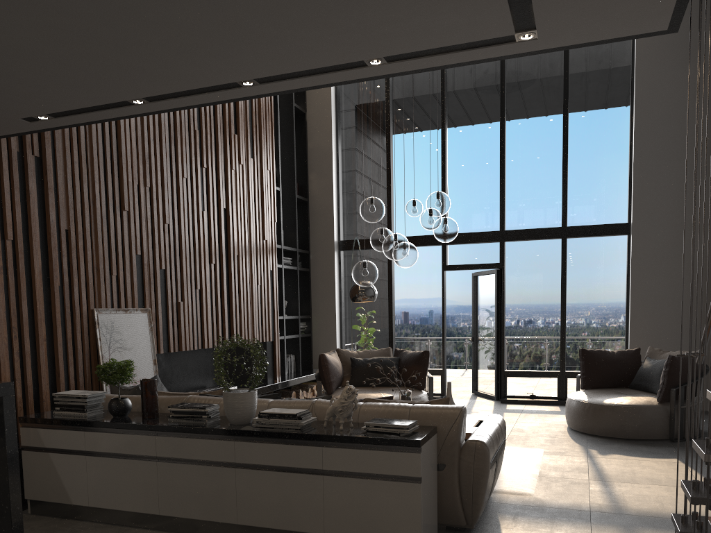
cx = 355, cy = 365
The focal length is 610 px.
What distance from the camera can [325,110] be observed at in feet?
30.9

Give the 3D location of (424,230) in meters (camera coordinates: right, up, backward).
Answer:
(1.06, 2.08, -9.34)

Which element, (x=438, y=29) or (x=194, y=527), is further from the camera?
(x=194, y=527)

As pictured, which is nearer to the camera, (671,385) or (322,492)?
(322,492)

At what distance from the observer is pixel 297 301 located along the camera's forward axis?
9.36 meters

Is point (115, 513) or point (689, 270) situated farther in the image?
point (689, 270)

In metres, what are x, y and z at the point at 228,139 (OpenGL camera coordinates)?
(-1.48, 2.64, -7.11)

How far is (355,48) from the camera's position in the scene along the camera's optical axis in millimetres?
2907

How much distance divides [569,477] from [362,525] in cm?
234

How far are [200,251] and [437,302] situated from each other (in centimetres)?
403

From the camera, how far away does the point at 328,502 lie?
3.47 m

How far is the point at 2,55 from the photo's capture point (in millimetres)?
2912

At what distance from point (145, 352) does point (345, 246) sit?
15.4ft

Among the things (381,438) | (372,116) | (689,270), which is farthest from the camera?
(372,116)

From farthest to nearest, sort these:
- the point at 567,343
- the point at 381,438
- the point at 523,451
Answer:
the point at 567,343, the point at 523,451, the point at 381,438

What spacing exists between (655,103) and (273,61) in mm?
6730

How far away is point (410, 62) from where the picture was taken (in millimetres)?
3091

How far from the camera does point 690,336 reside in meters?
2.58

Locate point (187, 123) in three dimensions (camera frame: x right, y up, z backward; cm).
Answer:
(-177, 255, -641)

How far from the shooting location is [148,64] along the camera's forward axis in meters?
3.05

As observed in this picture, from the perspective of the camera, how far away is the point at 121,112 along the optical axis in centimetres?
376

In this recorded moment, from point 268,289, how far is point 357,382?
1.73 meters

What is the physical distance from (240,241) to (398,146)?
340 centimetres
